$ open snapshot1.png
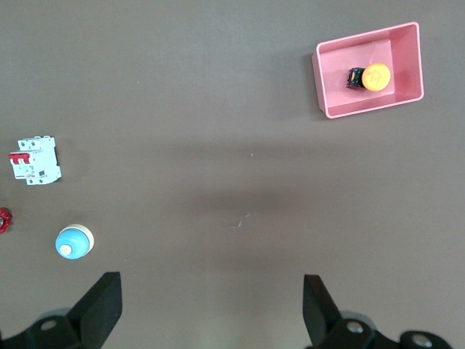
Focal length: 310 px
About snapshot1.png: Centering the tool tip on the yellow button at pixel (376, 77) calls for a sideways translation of 8.3in to the right.
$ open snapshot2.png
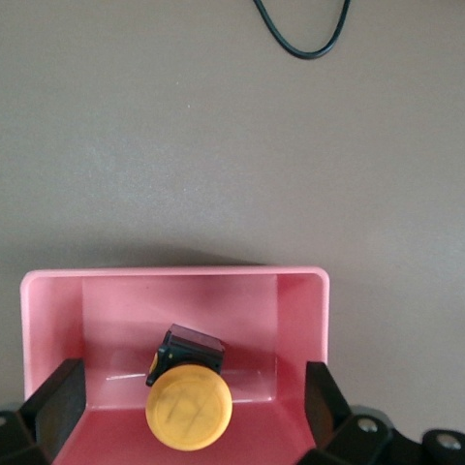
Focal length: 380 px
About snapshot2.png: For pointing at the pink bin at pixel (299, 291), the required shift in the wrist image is up.
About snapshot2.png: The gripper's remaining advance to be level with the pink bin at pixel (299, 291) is 2.1in.
